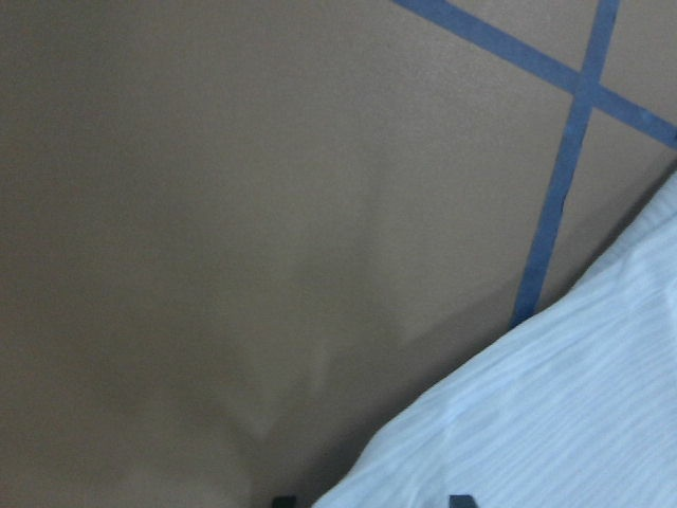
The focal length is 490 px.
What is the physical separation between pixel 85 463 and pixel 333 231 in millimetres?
103

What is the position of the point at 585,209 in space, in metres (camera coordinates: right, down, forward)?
(0.097, -0.019, 0.194)

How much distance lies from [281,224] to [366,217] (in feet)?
0.097

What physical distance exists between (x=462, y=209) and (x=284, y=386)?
89 millimetres

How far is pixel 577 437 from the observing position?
18.8 cm

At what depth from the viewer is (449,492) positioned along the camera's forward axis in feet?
0.567

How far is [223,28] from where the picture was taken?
156 millimetres

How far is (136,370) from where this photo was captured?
5.87 inches

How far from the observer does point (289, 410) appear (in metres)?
0.162

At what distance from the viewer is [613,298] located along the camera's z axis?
19.1 centimetres

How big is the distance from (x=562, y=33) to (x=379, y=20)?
3.00 inches

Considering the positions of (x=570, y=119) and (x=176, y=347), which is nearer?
(x=176, y=347)

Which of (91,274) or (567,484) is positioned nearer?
(91,274)

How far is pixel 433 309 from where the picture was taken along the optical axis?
17.6cm

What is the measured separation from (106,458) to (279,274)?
0.075 metres

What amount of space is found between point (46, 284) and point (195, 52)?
0.083m

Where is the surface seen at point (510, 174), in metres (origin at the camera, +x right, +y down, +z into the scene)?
(0.064, -0.031, 0.185)

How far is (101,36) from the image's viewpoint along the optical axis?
0.147 metres

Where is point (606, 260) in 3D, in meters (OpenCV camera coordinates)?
(0.105, 0.002, 0.193)

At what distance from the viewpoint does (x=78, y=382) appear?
145mm

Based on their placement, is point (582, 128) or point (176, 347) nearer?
point (176, 347)
